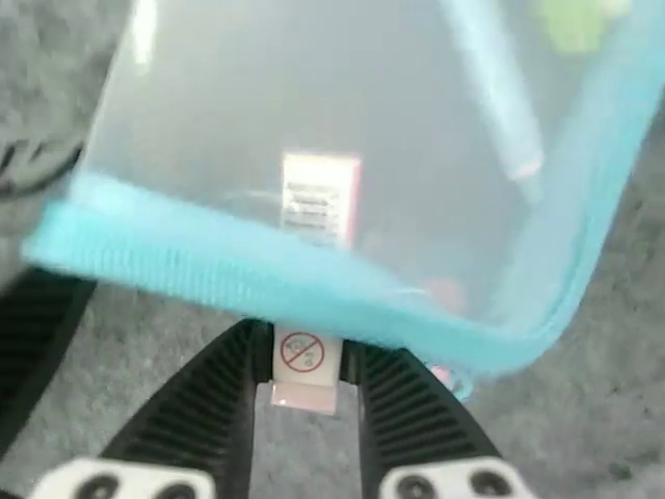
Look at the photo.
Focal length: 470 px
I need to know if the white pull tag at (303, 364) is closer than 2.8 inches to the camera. no
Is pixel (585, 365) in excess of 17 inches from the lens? no
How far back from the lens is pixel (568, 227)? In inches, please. I'd say 7.0 inches.
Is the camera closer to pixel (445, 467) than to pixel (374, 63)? yes
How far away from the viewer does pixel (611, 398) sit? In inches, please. It's about 8.3 inches away.
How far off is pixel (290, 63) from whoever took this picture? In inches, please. Roughly 6.3 inches from the viewpoint.
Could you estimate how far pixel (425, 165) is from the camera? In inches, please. I'd estimate 6.8 inches.
